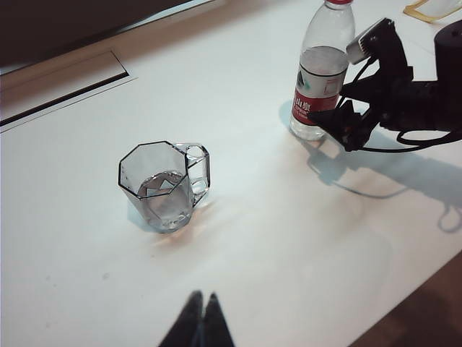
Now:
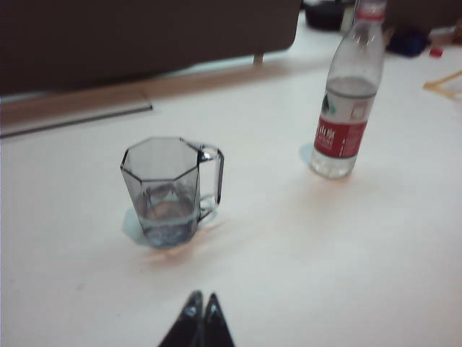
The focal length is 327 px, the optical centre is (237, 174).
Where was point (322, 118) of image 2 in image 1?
[298, 91]
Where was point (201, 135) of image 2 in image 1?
[182, 103]
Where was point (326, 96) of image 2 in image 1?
[300, 72]
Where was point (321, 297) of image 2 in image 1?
[301, 262]
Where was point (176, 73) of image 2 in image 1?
[144, 19]
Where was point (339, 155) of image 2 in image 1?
[315, 124]
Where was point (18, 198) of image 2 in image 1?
[26, 197]
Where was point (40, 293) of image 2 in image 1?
[73, 286]
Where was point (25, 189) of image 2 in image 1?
[29, 187]
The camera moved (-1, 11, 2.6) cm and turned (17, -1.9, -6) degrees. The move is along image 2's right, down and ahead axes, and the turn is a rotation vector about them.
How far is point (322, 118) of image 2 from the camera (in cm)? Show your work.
Same point in image 1: (298, 91)
Lens distortion: small
Without the rotation = (298, 91) rotated by (-17, 1.9, 6) degrees = (311, 197)
Parallax in y = 197 − 118 = 79 px
Pixels from centre = 197 − 174 = 23 px
Depth = (focal length × move down − pixels from centre × move ahead) / parallax = (327 × 11 − 23 × 2.6) / 79 = (3597 − 59.8) / 79 = 3537.2 / 79 = 44.8 cm
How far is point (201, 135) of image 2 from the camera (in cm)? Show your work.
Same point in image 1: (182, 103)
Lens distortion: small
Without the rotation = (182, 103) rotated by (-17, 1.9, 6) degrees = (197, 196)
Parallax in y = 196 − 135 = 61 px
Pixels from centre = 196 − 174 = 22 px
Depth = (focal length × move down − pixels from centre × move ahead) / parallax = (327 × 11 − 22 × 2.6) / 61 = (3597 − 57.2) / 61 = 3539.8 / 61 = 58.0 cm
